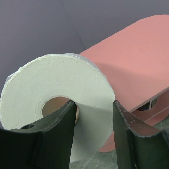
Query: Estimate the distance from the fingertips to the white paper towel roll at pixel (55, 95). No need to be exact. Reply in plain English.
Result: Roughly 43 millimeters.
